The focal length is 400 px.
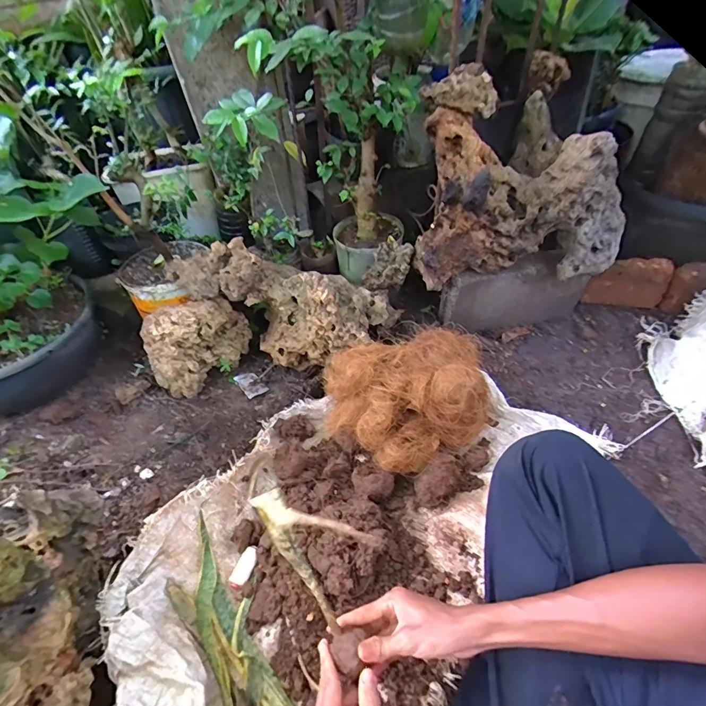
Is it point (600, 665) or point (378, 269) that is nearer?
point (600, 665)

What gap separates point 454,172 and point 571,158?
16.8 cm

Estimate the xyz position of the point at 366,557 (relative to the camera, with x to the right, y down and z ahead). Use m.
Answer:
(0.018, 0.277, 0.549)

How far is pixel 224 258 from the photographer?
742mm

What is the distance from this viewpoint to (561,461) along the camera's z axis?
44.6 cm

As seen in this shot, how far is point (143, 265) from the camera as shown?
0.823 m

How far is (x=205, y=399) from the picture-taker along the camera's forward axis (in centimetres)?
77.6

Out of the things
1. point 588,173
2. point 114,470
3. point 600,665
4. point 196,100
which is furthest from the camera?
point 196,100

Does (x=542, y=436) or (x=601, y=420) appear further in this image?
(x=601, y=420)

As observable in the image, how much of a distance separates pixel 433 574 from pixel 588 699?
206 millimetres

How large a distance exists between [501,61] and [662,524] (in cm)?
75.3

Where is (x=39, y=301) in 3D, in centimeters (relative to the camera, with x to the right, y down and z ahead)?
(-53.8, -8.9, 69.2)

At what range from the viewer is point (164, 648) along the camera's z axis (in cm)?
47.4

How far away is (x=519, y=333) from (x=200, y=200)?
2.845 feet

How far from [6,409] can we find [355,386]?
0.660 m

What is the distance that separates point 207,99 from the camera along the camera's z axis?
0.793 m

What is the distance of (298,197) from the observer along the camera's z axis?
0.954m

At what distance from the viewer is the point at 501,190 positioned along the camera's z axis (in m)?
0.634

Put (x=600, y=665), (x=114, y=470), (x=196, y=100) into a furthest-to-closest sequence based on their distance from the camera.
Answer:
1. (x=196, y=100)
2. (x=114, y=470)
3. (x=600, y=665)

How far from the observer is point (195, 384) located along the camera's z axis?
764 mm

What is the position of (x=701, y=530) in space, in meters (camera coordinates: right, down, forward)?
(0.505, 0.256, 0.585)

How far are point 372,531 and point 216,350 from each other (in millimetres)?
445

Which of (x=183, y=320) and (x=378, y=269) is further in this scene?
(x=378, y=269)
